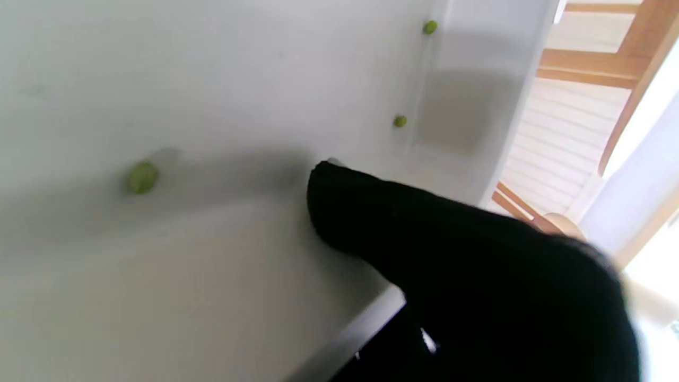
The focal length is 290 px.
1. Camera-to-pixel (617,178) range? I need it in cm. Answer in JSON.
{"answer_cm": 26.0}
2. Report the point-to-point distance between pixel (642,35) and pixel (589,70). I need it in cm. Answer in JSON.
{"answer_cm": 4.0}
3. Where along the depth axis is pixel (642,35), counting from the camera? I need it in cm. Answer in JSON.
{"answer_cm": 22.3}
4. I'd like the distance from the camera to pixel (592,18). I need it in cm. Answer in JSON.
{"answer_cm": 24.7}
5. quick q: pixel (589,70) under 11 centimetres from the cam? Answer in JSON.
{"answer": false}
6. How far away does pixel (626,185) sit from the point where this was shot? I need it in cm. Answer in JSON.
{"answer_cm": 25.5}
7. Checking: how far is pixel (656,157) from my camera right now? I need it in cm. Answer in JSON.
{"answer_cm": 23.4}
